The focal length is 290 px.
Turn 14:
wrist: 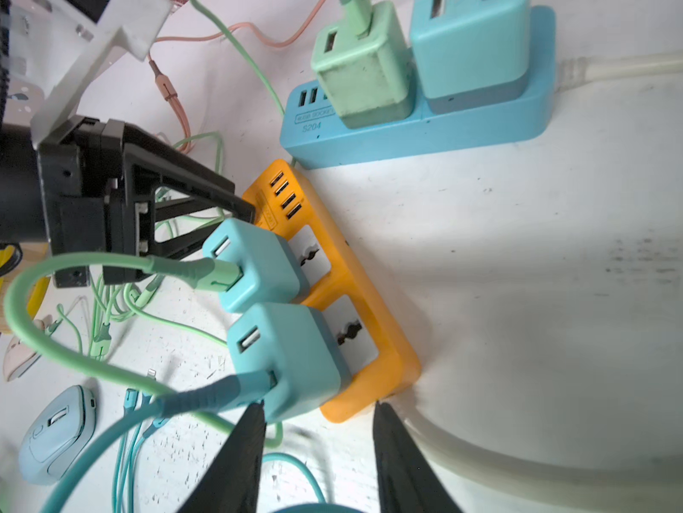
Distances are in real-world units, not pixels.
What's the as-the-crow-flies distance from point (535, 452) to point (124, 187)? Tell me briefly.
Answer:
About 0.226m, straight-line.
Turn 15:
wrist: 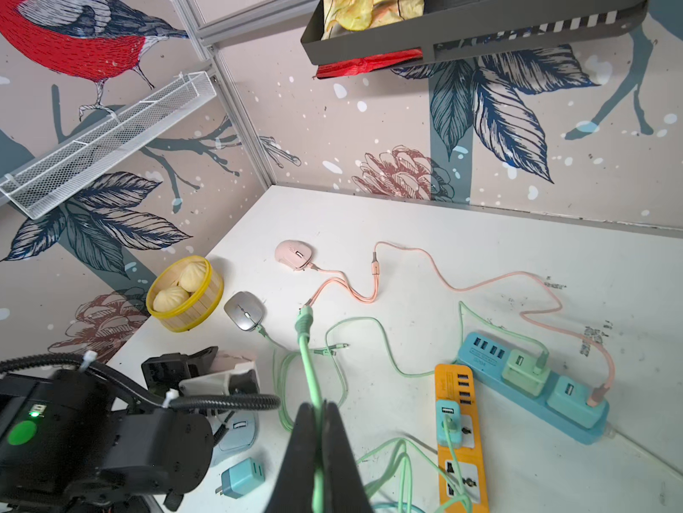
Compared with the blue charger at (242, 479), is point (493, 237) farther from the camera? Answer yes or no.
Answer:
yes
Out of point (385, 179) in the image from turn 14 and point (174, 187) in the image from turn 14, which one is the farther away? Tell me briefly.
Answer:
Point (385, 179) in the image from turn 14, by depth.
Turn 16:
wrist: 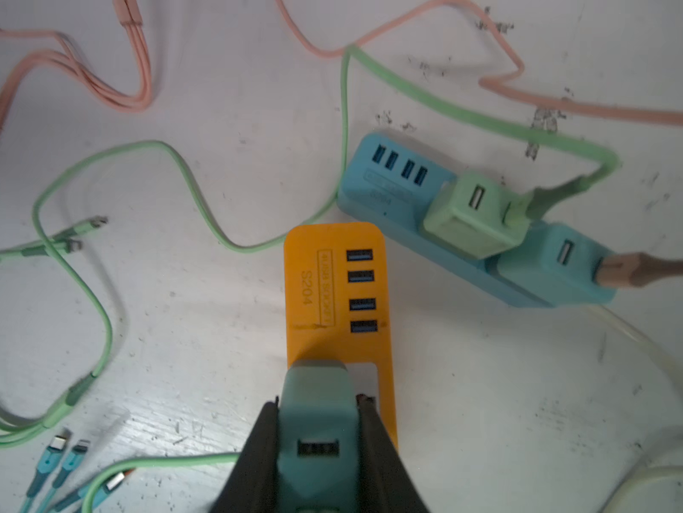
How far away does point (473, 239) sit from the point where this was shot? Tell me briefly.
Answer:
It's roughly 0.160m from the lens.
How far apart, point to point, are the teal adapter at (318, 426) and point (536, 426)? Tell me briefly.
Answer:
Around 0.206m, point to point.
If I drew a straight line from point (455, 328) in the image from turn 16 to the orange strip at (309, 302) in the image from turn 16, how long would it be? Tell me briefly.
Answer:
Close to 0.132m.
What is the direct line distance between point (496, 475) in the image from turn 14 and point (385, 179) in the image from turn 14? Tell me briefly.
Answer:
0.155m
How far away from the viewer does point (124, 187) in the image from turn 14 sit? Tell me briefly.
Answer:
Maybe 0.142m.
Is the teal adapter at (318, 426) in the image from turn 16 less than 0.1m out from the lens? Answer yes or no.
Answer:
yes
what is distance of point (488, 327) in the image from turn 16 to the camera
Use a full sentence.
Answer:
The camera is 0.220m from point (488, 327) in the image from turn 16.
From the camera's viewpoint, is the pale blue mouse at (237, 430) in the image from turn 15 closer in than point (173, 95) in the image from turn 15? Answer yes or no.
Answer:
yes
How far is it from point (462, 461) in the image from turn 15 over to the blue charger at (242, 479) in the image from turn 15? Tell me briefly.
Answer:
That's roughly 0.281m.
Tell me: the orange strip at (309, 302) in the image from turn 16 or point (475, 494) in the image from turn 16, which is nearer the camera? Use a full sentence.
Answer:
Pretty sure it's the orange strip at (309, 302) in the image from turn 16.
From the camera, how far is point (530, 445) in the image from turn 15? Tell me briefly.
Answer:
Approximately 0.374m.
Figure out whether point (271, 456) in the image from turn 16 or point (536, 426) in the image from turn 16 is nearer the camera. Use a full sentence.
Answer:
The closer one is point (271, 456) in the image from turn 16.
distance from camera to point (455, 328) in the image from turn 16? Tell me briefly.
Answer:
About 0.218m from the camera.
